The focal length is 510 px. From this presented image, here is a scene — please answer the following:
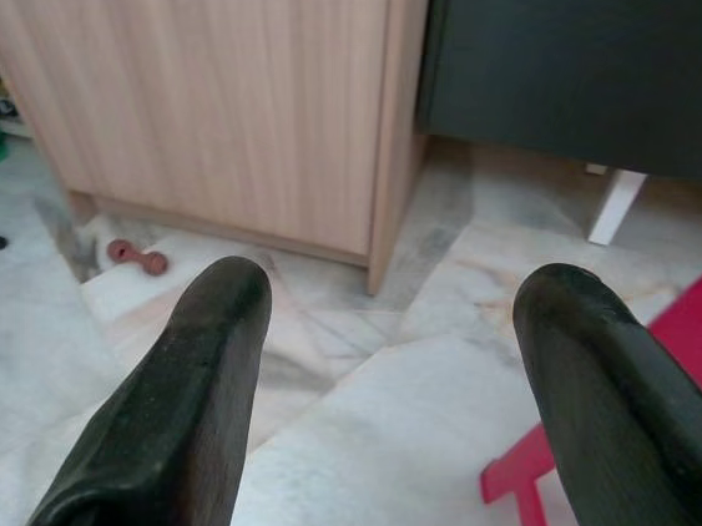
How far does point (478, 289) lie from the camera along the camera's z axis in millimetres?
852

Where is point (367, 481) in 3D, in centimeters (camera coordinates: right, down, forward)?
(2.1, 27.4, 62.6)

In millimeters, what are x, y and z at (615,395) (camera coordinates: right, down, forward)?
(36, 18, 67)

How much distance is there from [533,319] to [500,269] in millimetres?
816

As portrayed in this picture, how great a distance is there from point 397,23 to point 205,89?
0.264 m

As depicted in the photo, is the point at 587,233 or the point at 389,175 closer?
the point at 389,175

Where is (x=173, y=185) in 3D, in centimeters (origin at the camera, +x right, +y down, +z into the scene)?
(-27.4, -12.0, 79.0)

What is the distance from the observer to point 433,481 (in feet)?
2.061

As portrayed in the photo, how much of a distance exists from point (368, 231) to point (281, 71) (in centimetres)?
25.3

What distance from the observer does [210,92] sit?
64.8 centimetres

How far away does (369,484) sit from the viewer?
62.4 cm

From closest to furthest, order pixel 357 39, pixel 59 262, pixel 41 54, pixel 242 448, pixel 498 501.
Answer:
pixel 242 448 → pixel 357 39 → pixel 498 501 → pixel 41 54 → pixel 59 262

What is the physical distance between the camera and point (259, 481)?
0.622 meters

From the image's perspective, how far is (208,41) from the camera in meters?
0.597

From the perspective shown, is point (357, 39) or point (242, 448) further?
point (357, 39)

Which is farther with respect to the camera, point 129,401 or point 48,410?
point 48,410

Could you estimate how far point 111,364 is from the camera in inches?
28.82

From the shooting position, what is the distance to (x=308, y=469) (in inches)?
25.02

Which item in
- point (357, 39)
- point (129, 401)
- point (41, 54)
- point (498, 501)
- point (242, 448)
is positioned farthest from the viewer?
point (41, 54)

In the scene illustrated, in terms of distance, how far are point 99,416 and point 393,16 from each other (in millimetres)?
534

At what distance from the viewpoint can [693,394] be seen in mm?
63

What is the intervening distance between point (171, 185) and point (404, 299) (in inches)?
16.21

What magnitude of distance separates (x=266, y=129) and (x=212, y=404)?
25.01 inches
